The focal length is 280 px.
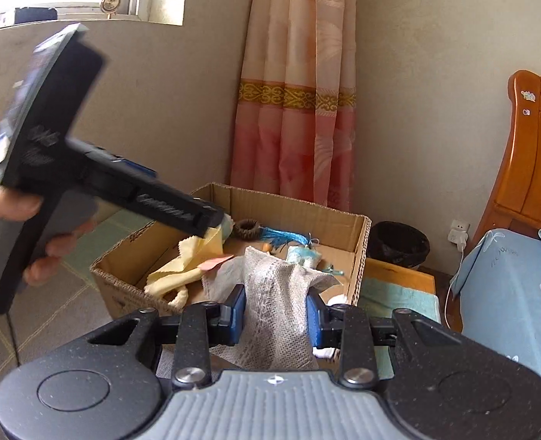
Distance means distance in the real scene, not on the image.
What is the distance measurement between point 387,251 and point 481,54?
2.833ft

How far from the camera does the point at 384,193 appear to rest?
111.7 cm

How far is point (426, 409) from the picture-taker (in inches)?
1.57

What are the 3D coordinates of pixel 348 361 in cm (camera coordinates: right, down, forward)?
(1.9, 3.4, 6.2)

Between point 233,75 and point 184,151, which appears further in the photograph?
point 233,75

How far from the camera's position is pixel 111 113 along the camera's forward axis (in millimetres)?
417

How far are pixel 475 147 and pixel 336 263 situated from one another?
0.931 metres

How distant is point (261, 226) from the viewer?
442 millimetres

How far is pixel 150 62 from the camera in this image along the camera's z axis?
45.5 centimetres

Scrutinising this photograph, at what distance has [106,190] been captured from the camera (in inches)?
5.35

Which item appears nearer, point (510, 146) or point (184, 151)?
point (184, 151)

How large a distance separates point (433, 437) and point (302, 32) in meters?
0.812

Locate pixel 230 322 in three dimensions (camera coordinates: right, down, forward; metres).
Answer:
(-0.014, 0.037, 0.097)

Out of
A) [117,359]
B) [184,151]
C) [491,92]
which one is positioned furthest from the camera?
[491,92]

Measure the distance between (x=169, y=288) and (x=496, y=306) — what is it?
2.684 feet

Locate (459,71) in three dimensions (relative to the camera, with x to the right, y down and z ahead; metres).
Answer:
(0.702, -0.562, 0.789)

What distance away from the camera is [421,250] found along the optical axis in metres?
1.021

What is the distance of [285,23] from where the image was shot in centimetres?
64.5

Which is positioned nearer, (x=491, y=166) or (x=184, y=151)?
(x=184, y=151)

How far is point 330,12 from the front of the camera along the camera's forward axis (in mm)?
618

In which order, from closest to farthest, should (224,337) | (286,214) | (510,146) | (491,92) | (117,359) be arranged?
(117,359), (224,337), (286,214), (510,146), (491,92)

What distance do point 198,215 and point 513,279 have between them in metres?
0.820

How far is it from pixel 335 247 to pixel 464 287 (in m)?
0.791
